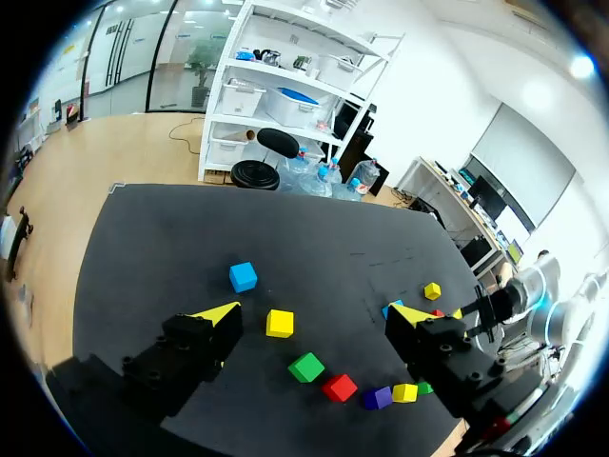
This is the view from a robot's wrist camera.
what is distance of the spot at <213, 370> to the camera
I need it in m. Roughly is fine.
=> 0.06 m
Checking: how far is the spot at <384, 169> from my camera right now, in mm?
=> 2160 mm
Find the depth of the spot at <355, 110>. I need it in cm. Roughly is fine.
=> 159 cm
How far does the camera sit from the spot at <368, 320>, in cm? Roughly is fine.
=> 33 cm
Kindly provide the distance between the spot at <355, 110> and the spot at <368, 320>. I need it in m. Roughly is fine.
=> 1.83 m
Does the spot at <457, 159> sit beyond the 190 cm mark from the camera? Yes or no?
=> yes
